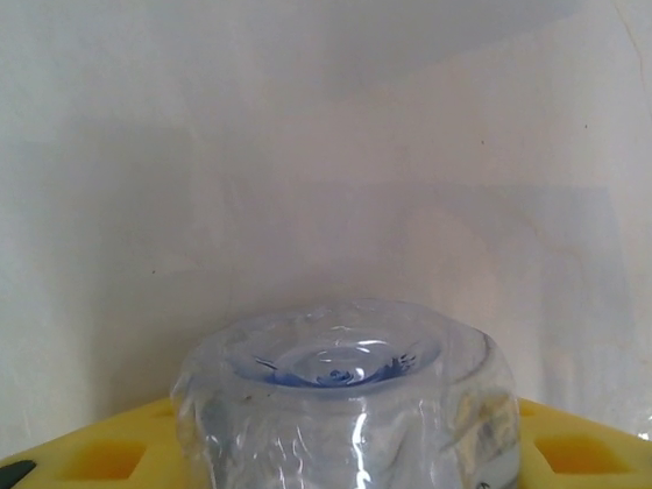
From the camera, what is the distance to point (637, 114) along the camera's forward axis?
0.136 metres

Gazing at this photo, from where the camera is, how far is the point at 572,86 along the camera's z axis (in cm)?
12.2

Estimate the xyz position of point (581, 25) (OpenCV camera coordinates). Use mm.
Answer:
(69, -59, 120)

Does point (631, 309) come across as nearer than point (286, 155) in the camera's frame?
No

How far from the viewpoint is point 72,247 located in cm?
7.8

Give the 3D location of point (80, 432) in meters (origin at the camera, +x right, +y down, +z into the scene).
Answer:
(-0.038, 0.029, 0.071)

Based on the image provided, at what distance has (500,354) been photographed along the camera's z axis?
12.3 cm

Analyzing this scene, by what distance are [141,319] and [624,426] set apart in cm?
16.1

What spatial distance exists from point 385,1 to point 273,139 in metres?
0.039

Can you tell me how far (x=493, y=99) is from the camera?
111mm

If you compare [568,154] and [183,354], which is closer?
[183,354]

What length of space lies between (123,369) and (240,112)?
0.171 feet

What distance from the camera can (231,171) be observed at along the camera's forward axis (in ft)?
0.285

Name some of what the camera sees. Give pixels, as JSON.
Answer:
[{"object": "clear bottle", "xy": [348, 422]}]

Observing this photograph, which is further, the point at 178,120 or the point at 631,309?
the point at 631,309

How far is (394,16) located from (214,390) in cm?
8.2

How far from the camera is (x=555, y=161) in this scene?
123 mm

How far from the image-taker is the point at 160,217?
8.3 centimetres
